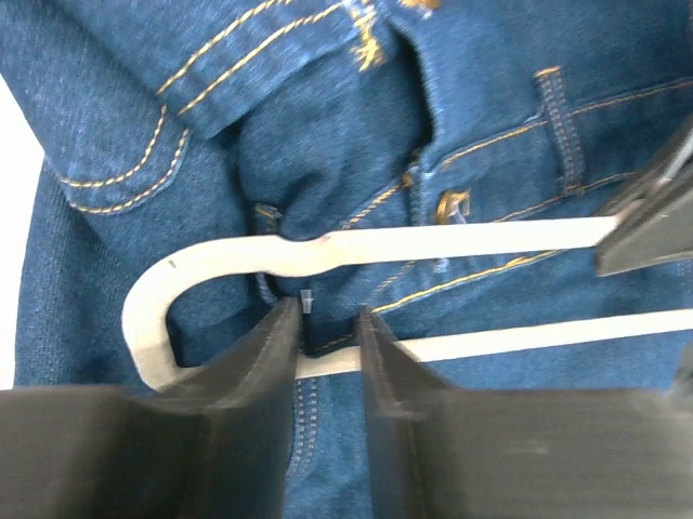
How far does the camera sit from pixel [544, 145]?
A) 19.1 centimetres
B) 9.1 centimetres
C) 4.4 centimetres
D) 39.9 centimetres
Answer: A) 19.1 centimetres
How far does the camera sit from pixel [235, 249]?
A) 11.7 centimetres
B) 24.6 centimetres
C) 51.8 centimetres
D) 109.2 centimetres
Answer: A) 11.7 centimetres
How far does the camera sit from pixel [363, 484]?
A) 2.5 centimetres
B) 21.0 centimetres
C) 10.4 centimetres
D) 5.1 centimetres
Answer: B) 21.0 centimetres
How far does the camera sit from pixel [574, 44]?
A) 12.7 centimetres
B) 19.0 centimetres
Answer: B) 19.0 centimetres
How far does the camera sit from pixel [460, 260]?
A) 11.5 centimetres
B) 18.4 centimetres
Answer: B) 18.4 centimetres
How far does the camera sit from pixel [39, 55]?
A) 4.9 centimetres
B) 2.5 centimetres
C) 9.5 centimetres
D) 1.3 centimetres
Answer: C) 9.5 centimetres
